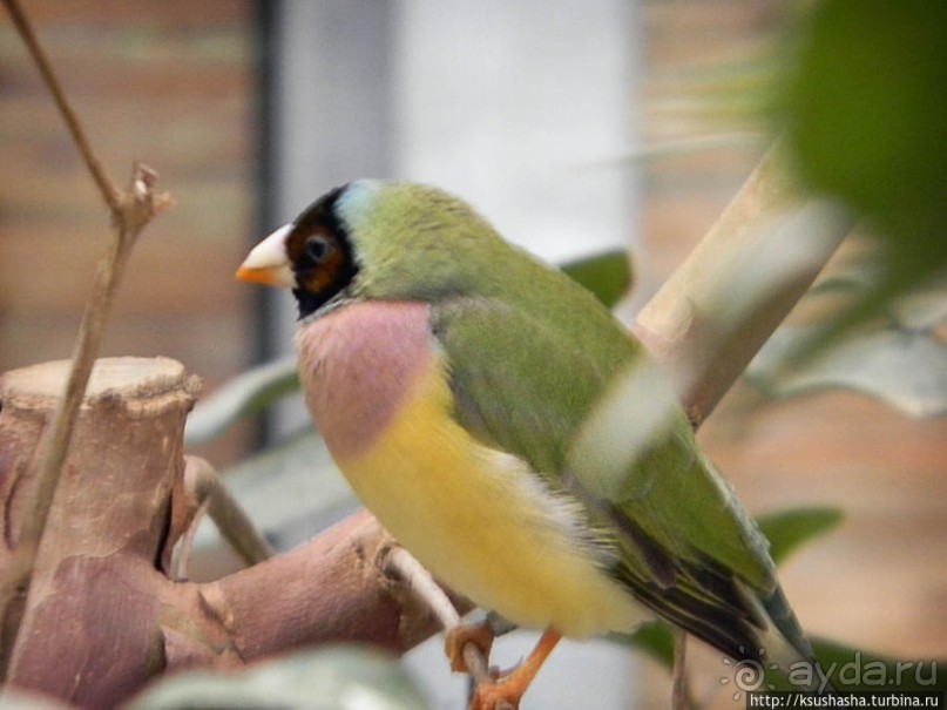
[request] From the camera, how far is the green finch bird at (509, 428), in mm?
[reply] Depth: 330 mm.
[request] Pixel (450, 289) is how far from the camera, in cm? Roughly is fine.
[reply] I'd say 34 cm.
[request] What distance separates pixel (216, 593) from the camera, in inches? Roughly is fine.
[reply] The depth is 13 in.
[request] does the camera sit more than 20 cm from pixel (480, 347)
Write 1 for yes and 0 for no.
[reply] 1
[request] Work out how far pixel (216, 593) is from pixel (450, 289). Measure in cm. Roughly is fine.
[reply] About 6 cm apart.
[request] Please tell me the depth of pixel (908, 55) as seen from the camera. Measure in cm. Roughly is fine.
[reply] About 16 cm from the camera.
